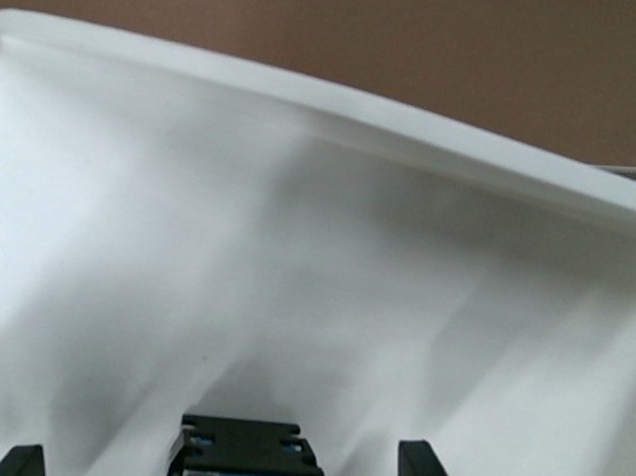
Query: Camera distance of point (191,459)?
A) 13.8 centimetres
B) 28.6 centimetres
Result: A
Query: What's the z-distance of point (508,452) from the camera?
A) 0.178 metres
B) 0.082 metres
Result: A
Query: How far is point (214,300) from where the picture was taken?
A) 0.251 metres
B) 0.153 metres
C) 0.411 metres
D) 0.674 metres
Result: B
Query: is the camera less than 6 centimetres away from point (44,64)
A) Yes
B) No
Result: B
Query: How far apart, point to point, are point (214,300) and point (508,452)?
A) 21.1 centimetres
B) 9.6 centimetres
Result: B
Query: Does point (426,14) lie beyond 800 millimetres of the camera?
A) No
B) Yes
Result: A
